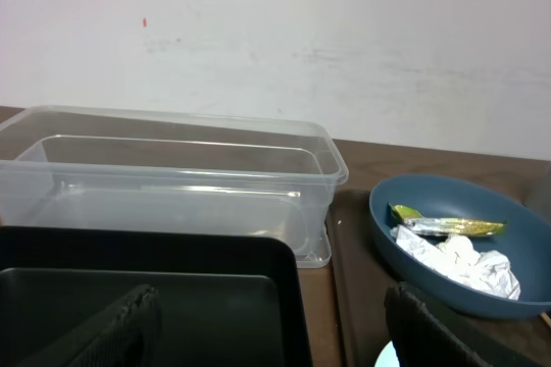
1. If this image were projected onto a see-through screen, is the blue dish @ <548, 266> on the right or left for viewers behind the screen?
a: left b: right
a
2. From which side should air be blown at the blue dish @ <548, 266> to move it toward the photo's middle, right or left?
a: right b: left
a
